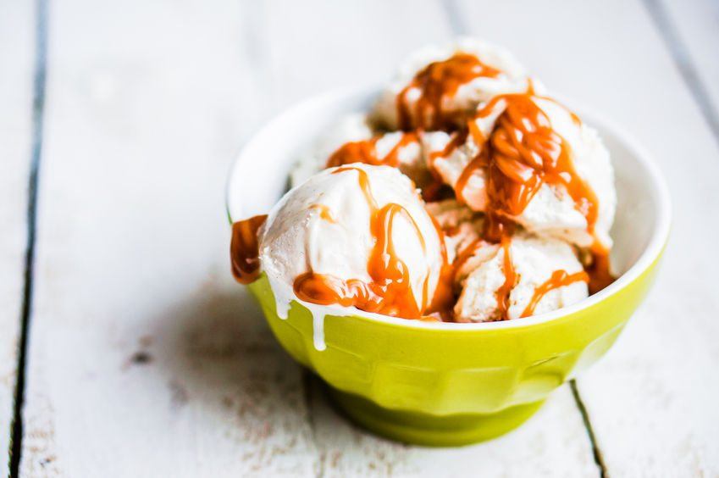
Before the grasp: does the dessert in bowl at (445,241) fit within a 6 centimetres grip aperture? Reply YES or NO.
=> NO
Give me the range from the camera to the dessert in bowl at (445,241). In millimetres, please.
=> Relative to the camera, the dessert in bowl at (445,241) sits at a depth of 325 millimetres.
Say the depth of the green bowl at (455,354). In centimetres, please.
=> Along the camera's viewing axis, the green bowl at (455,354) is 30.0 centimetres out.
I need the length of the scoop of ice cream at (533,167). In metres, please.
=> The longest side of the scoop of ice cream at (533,167) is approximately 0.056 metres.
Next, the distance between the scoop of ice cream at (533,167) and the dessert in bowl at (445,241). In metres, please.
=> Measured point to point, the scoop of ice cream at (533,167) and the dessert in bowl at (445,241) are 0.032 metres apart.
